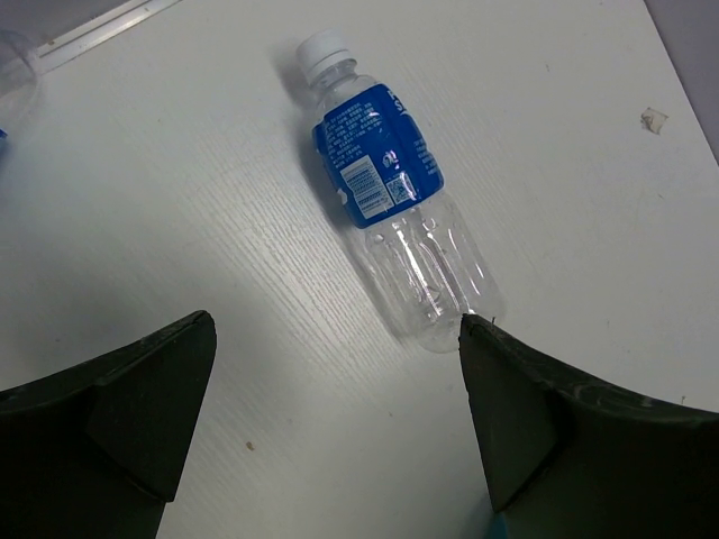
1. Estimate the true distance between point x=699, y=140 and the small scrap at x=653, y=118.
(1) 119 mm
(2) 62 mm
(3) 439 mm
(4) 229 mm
(2)
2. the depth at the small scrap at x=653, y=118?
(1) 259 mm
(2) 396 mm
(2)
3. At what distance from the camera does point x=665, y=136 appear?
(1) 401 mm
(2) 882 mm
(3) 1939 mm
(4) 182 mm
(1)
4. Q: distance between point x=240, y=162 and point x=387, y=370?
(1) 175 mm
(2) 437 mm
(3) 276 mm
(1)
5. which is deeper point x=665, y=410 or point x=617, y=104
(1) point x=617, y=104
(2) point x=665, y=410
(1)
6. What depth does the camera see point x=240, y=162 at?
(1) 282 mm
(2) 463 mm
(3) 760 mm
(1)
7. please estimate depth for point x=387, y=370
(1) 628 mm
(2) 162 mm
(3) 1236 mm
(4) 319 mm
(4)
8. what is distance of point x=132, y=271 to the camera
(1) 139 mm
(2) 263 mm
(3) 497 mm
(2)
